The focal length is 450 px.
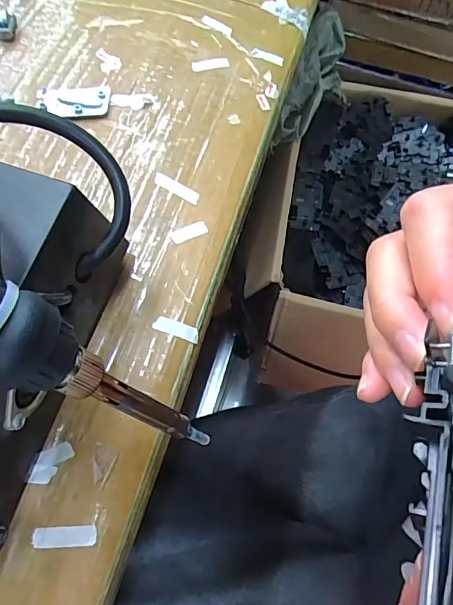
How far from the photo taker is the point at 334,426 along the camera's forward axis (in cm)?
39.0

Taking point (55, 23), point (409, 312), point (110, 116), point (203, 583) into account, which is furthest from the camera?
point (203, 583)

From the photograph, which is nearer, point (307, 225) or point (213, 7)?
point (213, 7)

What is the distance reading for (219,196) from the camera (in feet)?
0.688

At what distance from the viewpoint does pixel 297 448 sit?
384 mm

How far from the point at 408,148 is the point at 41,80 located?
0.631m

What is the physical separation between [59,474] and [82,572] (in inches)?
1.26

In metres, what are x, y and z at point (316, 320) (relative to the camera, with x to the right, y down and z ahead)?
(0.127, 0.025, 0.634)

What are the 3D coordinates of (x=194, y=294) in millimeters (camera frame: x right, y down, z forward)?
(-14, -3, 190)

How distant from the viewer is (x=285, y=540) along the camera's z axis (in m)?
0.343

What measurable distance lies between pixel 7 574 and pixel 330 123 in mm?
805

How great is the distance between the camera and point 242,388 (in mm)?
981

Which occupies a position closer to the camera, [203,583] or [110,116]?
[110,116]

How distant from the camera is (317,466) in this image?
1.225 ft

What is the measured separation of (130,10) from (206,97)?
7.7 centimetres

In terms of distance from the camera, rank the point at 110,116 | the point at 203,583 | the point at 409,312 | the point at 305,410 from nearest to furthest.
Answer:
the point at 409,312 → the point at 110,116 → the point at 203,583 → the point at 305,410

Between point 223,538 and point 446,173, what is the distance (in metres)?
0.628

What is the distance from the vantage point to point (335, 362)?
65.1cm

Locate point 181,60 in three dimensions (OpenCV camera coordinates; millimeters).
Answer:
(-24, -130, 239)

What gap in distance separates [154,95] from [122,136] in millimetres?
30

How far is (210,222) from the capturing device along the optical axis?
20.4 centimetres

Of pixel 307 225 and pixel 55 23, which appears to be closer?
pixel 55 23

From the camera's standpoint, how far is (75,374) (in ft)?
0.395
